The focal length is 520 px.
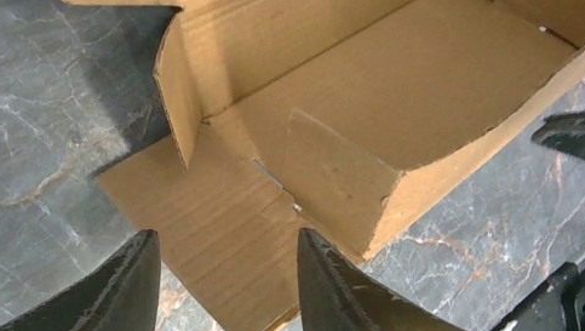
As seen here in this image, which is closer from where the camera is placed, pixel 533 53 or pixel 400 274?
pixel 533 53

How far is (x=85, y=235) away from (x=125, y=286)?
110 millimetres

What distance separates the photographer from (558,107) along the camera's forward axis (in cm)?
38.0

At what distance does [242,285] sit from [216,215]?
1.14 inches

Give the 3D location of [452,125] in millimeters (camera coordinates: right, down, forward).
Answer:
(63, -16, 220)

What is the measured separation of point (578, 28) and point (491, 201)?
12.5 cm

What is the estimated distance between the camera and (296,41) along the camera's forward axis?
237 mm

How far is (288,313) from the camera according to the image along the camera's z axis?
163 mm

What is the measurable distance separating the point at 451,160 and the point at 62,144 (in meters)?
0.135

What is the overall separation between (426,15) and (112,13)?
0.154 m

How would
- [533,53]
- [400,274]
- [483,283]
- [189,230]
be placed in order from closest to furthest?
[189,230] < [533,53] < [400,274] < [483,283]

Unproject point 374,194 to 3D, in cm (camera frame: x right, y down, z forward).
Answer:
(2.4, 0.9, 15.8)

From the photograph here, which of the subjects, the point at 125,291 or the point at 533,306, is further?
the point at 533,306

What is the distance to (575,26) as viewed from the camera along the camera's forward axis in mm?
250

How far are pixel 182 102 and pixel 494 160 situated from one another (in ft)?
0.739

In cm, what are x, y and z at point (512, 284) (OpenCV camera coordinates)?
(14.4, 7.9, 36.2)

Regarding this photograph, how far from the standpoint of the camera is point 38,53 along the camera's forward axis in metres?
0.181

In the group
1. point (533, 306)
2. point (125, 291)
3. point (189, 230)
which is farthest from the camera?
point (533, 306)

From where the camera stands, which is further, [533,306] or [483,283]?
[533,306]

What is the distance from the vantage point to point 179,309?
0.219 metres

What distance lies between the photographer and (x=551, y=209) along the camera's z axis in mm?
384

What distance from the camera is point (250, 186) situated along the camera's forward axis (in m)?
0.194

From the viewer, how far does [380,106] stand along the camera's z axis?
0.227m
